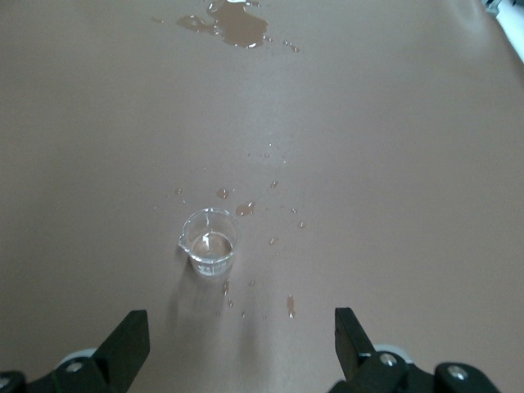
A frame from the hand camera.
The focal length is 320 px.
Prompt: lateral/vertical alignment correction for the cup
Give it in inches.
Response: left: 1.7, up: 0.0

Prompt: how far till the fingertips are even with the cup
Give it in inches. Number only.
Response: 6.7

